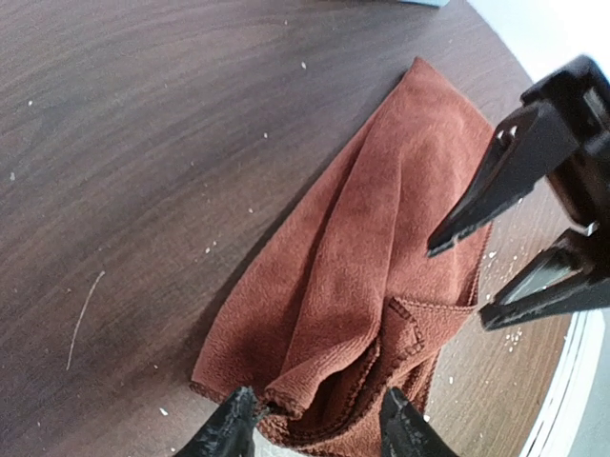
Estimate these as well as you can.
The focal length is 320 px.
[request] What's the z-distance of the spot at 438,241 from the camera?
A: 5 cm
B: 3 cm
C: 8 cm
D: 13 cm
[reply] D
[request] The spot at 452,109 — depth?
A: 26 cm
B: 17 cm
[reply] A
[request] how far away is the spot at 332,297 from the camera in this shot
A: 2 cm
B: 16 cm
C: 4 cm
D: 8 cm
[reply] B
